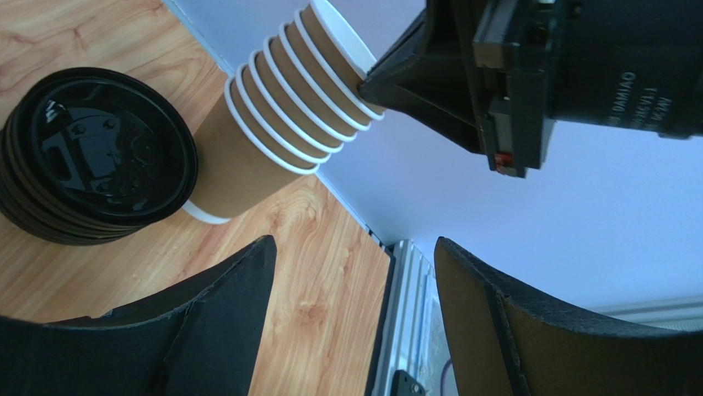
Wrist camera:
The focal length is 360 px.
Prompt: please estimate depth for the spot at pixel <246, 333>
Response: Approx. 0.111 m

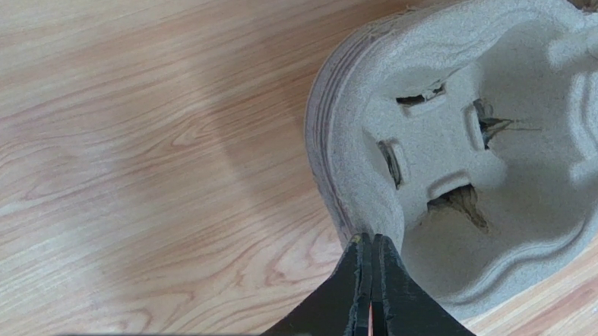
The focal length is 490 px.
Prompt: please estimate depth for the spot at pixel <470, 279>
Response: Approx. 0.166 m

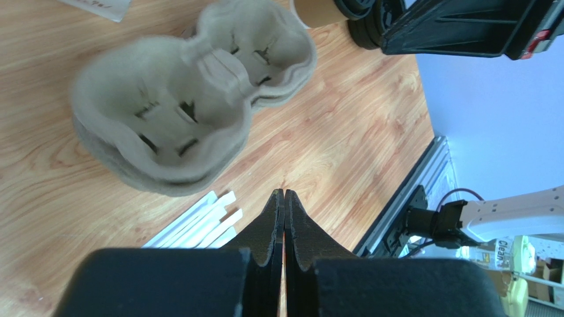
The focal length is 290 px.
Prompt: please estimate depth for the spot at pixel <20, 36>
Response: Approx. 0.228 m

